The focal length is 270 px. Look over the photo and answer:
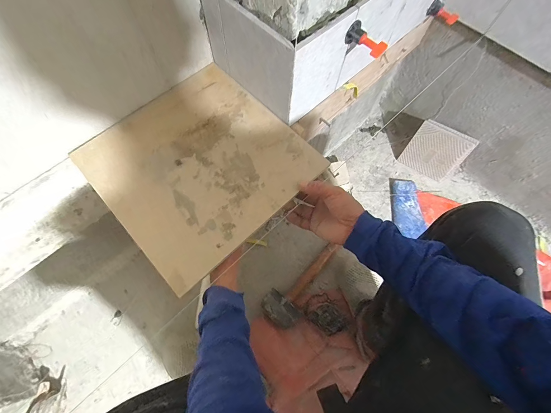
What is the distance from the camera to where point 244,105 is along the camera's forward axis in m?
0.469

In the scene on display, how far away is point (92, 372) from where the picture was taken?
0.675 metres

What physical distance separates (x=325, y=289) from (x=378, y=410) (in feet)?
1.338

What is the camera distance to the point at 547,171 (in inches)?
26.36

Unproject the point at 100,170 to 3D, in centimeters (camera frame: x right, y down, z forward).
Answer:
(-27.1, -5.6, 42.0)

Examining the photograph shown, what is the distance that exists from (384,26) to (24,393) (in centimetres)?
103.7

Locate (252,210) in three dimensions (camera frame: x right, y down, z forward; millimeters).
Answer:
(-34, 7, 404)

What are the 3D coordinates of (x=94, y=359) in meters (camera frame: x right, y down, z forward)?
(-0.456, 0.386, 0.684)

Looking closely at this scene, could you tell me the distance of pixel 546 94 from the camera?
1.885 ft

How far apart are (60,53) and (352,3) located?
393 mm

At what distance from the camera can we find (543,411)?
0.809ft

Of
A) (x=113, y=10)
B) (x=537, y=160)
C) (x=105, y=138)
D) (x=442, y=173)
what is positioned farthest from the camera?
(x=442, y=173)

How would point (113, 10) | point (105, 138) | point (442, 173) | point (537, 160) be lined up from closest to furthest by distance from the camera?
1. point (113, 10)
2. point (105, 138)
3. point (537, 160)
4. point (442, 173)

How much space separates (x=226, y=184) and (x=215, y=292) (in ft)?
0.517

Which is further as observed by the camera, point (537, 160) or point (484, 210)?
point (537, 160)

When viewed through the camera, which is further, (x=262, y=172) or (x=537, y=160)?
(x=537, y=160)

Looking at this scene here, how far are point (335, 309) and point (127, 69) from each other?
2.154ft

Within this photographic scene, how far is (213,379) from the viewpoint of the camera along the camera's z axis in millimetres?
307

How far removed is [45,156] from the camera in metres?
0.421

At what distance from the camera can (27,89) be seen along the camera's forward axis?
0.339m

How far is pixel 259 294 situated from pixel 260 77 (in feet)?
1.843

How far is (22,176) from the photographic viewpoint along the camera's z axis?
414 mm
